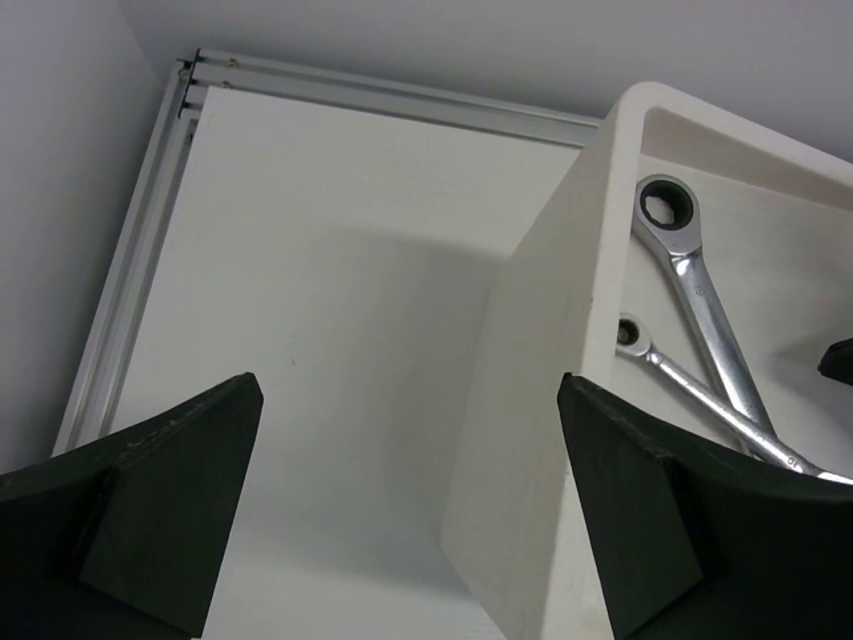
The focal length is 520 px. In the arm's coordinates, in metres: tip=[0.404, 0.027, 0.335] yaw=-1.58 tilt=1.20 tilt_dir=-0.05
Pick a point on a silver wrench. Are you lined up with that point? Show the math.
Silver wrench: at (673, 243)
Going straight down, the gripper lands at: (381, 460)
Gap right in the image ≈ 0.139 m
Gap up in the image ≈ 0.089 m
Image right, in the arm's axes = (cos(yaw), sin(yaw)) = (cos(-1.58), sin(-1.58)) = (-0.009, -1.000)
Image up, in the arm's axes = (-sin(yaw), cos(yaw)) = (1.000, -0.009)
Move = gap right × image right + gap up × image up = 0.139 × (-0.009, -1.000) + 0.089 × (1.000, -0.009) = (0.088, -0.140) m
New position = tip + move = (0.404, 0.027) + (0.088, -0.140) = (0.492, -0.113) m
Length of the move = √(0.088² + (-0.140)²) = 0.165 m
Lined up (within 0.02 m)? 0.165 ≥ 0.02, so no
